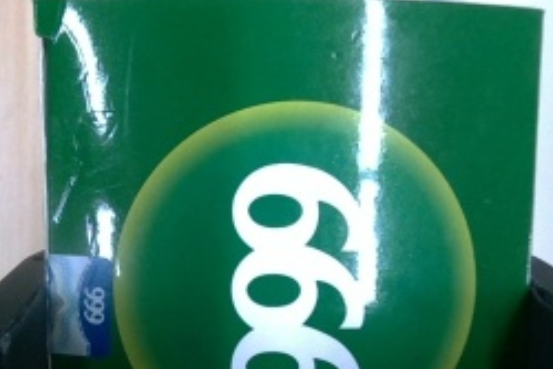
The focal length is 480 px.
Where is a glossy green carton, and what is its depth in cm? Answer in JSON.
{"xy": [288, 144], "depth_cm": 7.5}
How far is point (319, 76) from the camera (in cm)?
7.4
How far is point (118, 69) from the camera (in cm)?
7.4
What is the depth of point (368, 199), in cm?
7.6
